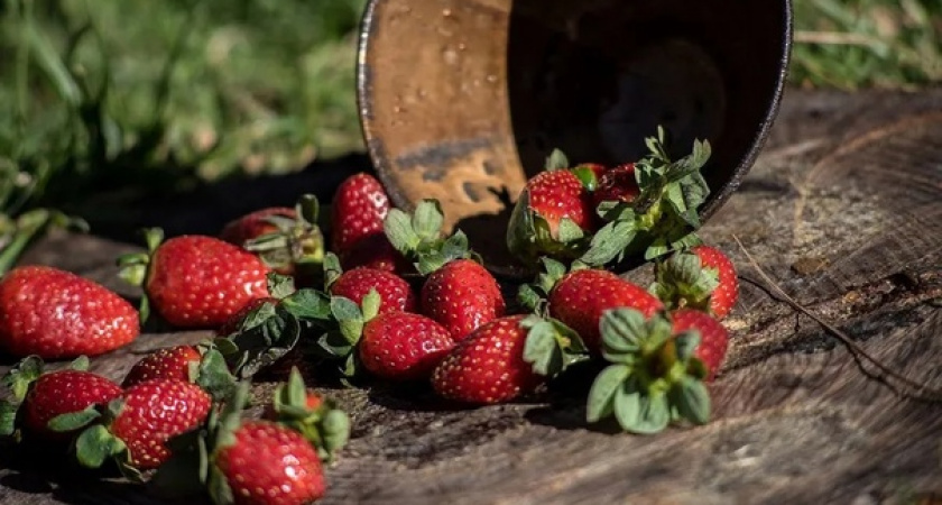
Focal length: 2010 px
From the viewpoint of this photo, the strawberry at [195, 278] is 23 inches away.
Along the camera's viewing axis, the strawberry calyx at [654, 208] is 21 inches out.
The green leaf at [605, 392] appears at a camera distance of 18 inches.
Depth-wise, the surface at [799, 115] exceeds the surface at [658, 173] by 6 inches.
The Euclidean distance from the strawberry at [195, 278] to the green leaf at [605, 392] measures 6 inches.
In camera coordinates, the surface at [619, 67] has a depth of 25 inches.
The distance from the camera to the surface at [859, 177] comes out to 24 inches.
A straight line from the surface at [619, 67] to the strawberry calyx at [654, 208] would be 5 inches long.
